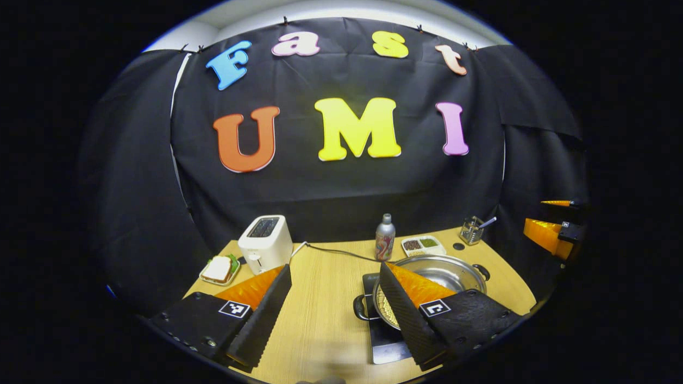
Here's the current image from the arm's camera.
**Question:** depth of the sandwich @ [218, 268]
[centimeters]
**Answer:** It's about 42.5 centimetres away.

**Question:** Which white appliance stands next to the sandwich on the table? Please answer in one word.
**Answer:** Toaster

**Question:** The white toaster @ [264, 243] and the steel pot @ [451, 269]: which of them is farther from the lens?
**Answer:** the white toaster

**Question:** How much extra distance from the camera does the bottle @ [384, 237] have compared with the wooden table @ [323, 301] in centimeters?
**Answer:** Something like 12.1 centimetres.

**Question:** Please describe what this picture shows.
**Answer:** A fisheye view shows a gripper with black and orange fingers above a wooden table holding several kitchen items, with colourful letters on a black curtain behind it.

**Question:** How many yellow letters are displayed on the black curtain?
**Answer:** There are two yellow letters.

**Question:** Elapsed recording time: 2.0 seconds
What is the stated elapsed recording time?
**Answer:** 2.0 seconds

**Question:** What distance is the point at [436, 171] from the camera at in centimeters?
**Answer:** Depth: 67.2 centimetres.

